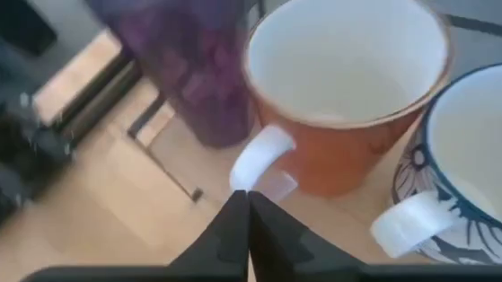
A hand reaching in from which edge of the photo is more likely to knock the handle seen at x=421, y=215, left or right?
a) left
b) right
b
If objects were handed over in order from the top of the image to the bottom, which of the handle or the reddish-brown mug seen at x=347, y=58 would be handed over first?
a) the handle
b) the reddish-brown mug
b
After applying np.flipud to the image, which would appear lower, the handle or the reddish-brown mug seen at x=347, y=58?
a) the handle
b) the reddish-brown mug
b
